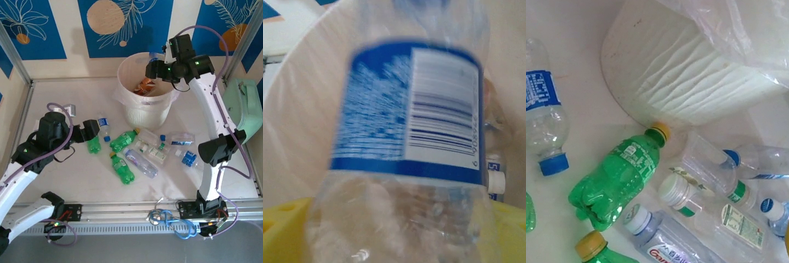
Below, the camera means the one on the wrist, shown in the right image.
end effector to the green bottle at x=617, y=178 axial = 20 centimeters
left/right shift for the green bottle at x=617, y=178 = left: 3 centimeters
